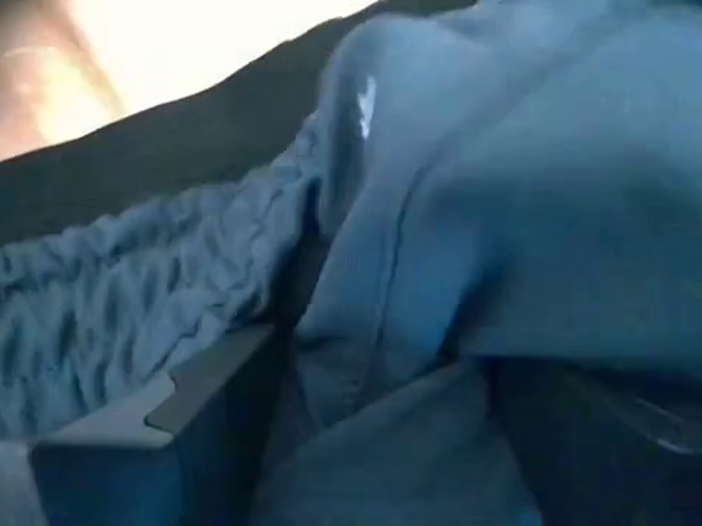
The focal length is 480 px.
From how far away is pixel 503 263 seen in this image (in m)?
0.085

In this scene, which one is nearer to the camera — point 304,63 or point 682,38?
point 682,38

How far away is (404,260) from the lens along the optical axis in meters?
0.086

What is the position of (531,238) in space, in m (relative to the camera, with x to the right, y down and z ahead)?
(0.031, -0.004, 0.082)

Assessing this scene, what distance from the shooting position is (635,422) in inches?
2.40

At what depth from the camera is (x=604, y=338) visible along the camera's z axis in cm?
8.1

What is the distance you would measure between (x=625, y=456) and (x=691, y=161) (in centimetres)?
4.8

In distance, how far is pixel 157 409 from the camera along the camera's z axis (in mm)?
61

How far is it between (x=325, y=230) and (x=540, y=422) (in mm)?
55

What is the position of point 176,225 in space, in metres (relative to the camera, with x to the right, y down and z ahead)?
(-0.043, -0.009, 0.117)

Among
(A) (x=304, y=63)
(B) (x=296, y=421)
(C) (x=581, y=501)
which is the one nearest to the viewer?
(C) (x=581, y=501)

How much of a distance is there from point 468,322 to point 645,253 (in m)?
0.031

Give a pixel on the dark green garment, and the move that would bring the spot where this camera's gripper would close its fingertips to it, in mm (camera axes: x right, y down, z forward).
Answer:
[385, 364], offset (-2, 1, -18)

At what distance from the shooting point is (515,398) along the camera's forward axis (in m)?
0.091

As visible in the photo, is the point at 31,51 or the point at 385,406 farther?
the point at 31,51

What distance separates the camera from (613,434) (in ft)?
0.210

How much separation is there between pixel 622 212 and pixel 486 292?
0.026 m

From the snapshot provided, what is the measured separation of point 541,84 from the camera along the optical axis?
0.278 ft
